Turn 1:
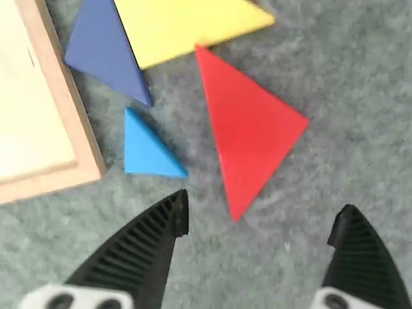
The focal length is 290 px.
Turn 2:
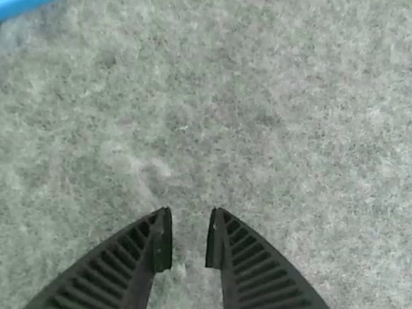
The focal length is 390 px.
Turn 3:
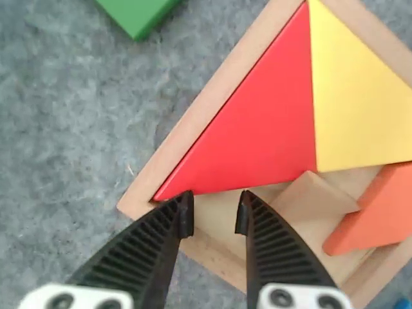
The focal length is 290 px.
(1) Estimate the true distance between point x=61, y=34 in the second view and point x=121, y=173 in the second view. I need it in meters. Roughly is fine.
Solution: 0.06
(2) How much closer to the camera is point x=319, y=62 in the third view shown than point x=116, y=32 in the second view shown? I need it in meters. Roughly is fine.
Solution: 0.03
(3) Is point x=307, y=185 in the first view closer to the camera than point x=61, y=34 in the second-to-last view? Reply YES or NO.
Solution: NO.
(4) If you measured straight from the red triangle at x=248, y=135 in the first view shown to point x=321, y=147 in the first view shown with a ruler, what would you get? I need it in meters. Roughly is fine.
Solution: 0.04
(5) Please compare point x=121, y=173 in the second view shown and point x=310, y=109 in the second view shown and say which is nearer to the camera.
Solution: point x=121, y=173 in the second view shown
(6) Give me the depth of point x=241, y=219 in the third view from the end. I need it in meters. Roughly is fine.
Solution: 0.18
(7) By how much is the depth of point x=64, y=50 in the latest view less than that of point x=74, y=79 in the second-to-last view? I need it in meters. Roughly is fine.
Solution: 0.03
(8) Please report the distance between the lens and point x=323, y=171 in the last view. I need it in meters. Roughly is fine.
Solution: 0.13
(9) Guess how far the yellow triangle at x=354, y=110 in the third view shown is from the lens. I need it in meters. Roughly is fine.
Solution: 0.13
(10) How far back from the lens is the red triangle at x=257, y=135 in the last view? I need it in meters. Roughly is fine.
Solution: 0.13
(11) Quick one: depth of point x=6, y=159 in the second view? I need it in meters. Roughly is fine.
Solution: 0.13
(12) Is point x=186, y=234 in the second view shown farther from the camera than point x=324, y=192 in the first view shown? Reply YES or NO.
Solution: NO.
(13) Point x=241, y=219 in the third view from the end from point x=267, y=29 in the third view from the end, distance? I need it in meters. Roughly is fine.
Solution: 0.11
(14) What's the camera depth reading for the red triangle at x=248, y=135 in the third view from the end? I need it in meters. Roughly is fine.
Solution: 0.16
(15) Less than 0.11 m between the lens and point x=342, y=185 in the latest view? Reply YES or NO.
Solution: NO.
